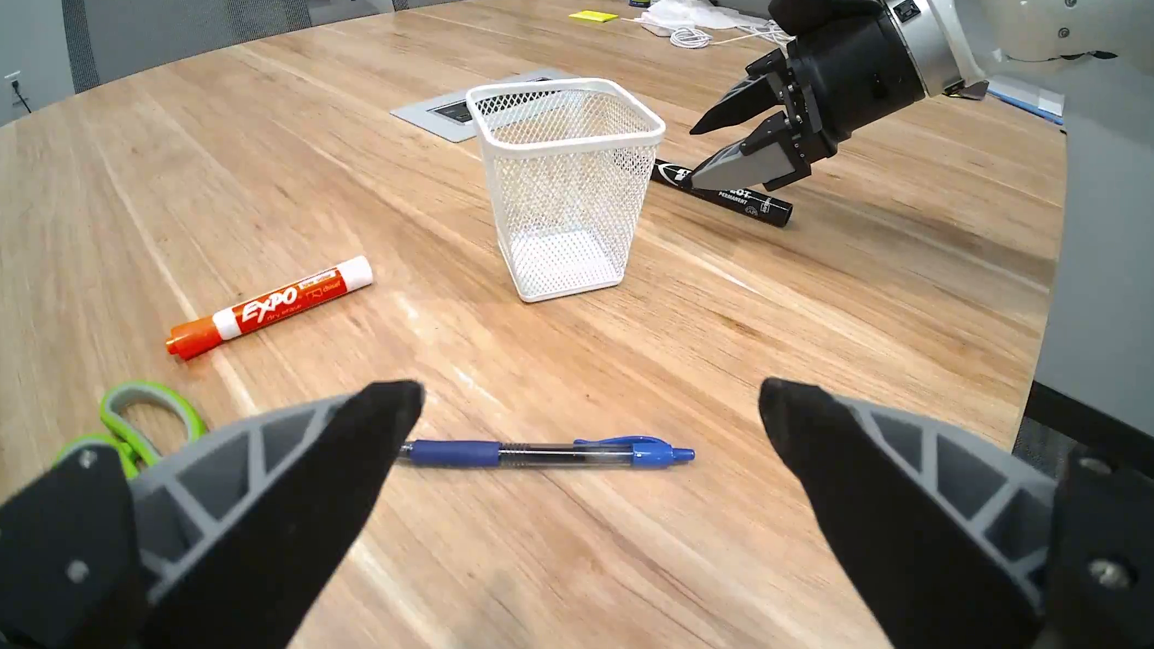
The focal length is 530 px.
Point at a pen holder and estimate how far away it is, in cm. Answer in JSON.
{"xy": [567, 150], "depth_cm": 26.1}
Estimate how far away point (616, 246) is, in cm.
32.0
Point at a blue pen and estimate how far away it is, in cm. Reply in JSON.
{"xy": [640, 451], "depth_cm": 23.4}
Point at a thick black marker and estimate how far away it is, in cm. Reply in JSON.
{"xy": [752, 203], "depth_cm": 42.3}
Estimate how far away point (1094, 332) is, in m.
1.023
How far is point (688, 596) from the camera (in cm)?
19.2
